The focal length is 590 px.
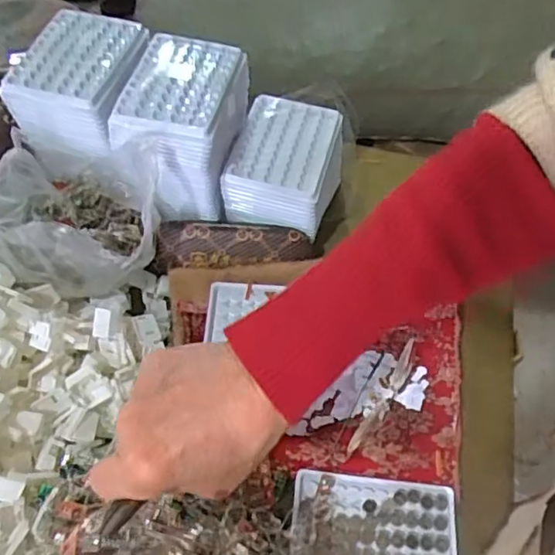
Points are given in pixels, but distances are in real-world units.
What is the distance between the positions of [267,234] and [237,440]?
290 millimetres

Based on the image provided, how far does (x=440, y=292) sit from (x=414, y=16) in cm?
110.5

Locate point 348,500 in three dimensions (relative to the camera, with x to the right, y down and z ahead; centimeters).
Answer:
(5.7, 18.1, 47.6)

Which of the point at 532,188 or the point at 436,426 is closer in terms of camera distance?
the point at 532,188

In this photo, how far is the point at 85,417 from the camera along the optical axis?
1.515 feet

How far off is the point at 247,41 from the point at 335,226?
0.711m

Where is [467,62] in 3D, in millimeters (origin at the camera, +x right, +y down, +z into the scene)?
(419, -476, 1297)

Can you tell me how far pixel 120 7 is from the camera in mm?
1531

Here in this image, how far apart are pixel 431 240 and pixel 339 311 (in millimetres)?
57

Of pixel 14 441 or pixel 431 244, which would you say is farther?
pixel 14 441

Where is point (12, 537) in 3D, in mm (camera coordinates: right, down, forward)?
(-187, 183, 414)

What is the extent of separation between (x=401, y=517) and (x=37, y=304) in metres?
0.347

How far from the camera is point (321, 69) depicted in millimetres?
1233

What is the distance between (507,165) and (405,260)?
6.6cm

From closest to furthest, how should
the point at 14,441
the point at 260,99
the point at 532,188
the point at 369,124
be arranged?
the point at 532,188 < the point at 14,441 < the point at 260,99 < the point at 369,124

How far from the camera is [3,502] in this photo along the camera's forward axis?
410 millimetres

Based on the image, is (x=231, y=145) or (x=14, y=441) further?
(x=231, y=145)

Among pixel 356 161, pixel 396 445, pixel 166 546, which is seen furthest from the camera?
pixel 356 161

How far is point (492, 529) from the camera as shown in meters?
0.486

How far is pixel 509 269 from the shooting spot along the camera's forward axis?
0.313m

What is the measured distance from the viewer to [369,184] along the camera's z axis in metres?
0.678

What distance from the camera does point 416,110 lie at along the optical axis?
1.353 meters

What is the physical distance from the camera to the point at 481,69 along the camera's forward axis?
130.8cm
